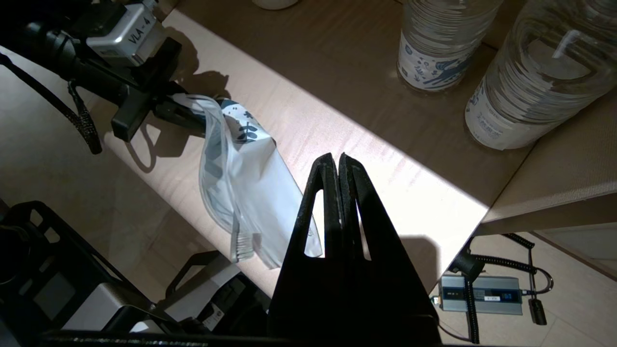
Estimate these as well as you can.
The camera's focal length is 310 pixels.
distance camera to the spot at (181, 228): 1254 mm
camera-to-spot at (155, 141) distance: 395 mm
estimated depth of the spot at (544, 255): 975 mm
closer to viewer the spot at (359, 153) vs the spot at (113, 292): The spot at (359, 153)
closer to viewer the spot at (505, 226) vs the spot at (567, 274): The spot at (505, 226)
